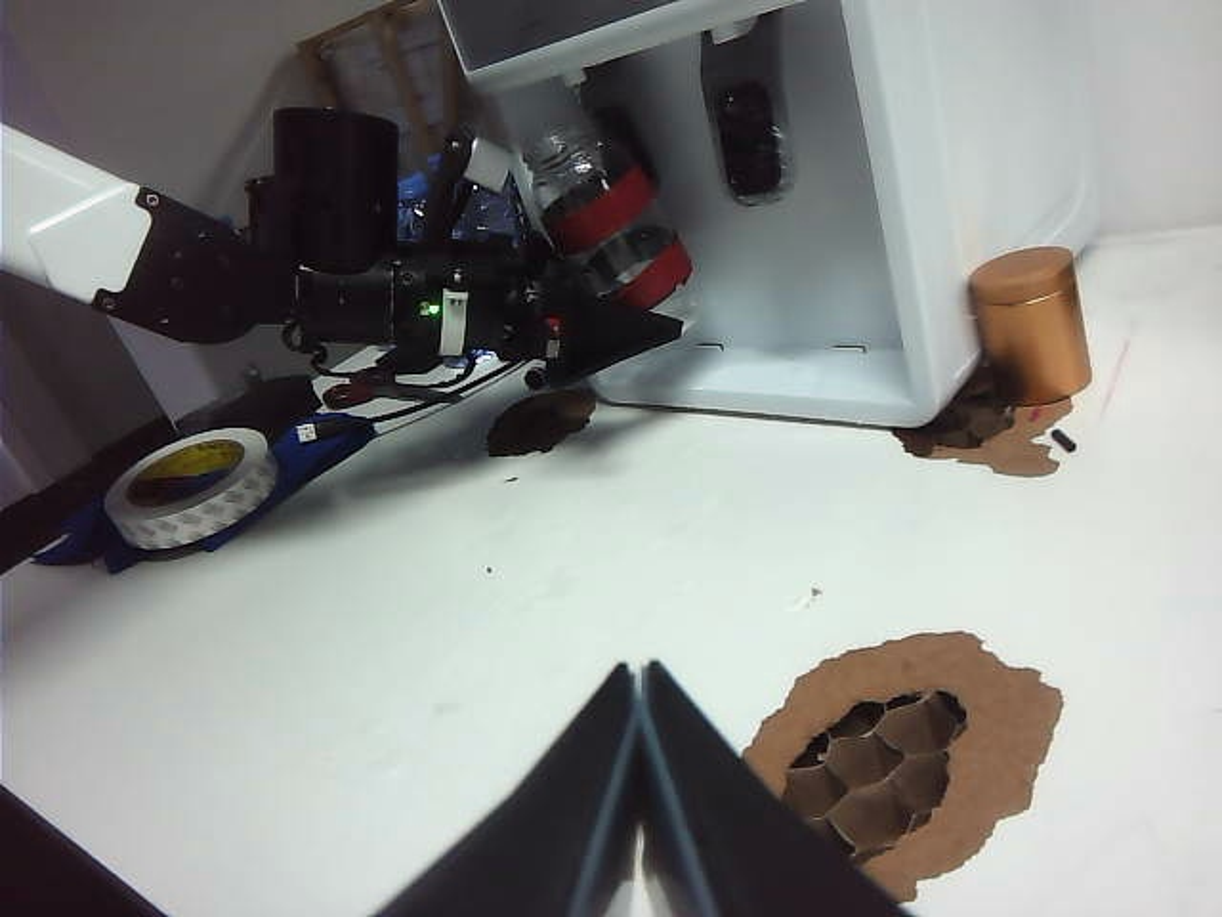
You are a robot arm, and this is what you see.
Operator: What would a ruler say the bottle at pixel (596, 199) is, lengthwise in m?
Robot: Roughly 0.108 m.
Operator: Identify whichever of the bottle at pixel (596, 199) and the tape roll lies farther from the camera.
Robot: The tape roll is further.
Operator: Tell me the distance between the camera and the blue cloth at pixel (90, 539). Measure in m.
Robot: 0.649 m or so.
Operator: Can I get the width of the bottle at pixel (596, 199) in m?
Robot: Somewhere near 0.061 m.
